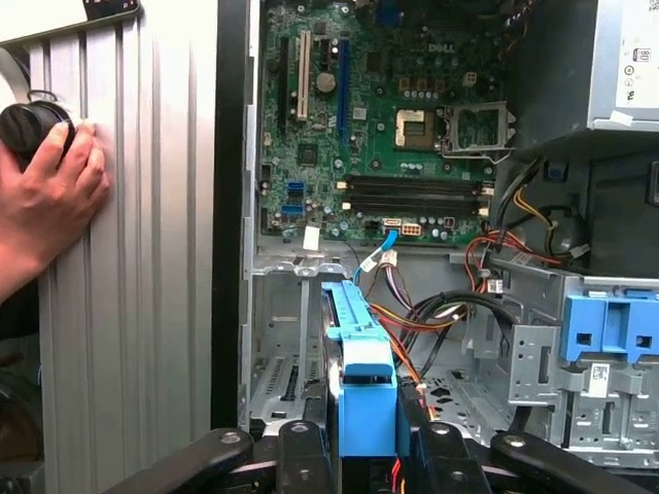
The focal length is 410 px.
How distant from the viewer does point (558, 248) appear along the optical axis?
0.443m

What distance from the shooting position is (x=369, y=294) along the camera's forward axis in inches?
18.07

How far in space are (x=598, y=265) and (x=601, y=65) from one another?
0.717 feet

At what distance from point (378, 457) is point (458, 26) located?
430 millimetres

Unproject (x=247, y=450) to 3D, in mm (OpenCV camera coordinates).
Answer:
(-21, 50, 102)

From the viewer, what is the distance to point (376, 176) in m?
0.430

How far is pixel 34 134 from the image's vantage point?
40.6 centimetres

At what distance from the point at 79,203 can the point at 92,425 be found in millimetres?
260

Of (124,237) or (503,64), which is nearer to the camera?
(503,64)

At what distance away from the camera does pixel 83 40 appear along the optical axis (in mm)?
442

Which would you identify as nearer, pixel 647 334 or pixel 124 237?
pixel 647 334

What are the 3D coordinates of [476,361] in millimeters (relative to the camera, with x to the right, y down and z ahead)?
(165, 124, 457)

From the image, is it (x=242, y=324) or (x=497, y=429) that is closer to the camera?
(x=242, y=324)

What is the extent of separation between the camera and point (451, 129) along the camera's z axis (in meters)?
0.427

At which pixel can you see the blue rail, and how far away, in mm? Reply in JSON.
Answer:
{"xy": [354, 350], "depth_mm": 151}

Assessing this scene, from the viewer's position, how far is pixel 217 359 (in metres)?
0.288

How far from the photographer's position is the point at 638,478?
29.6 centimetres

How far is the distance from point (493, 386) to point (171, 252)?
1.231 feet
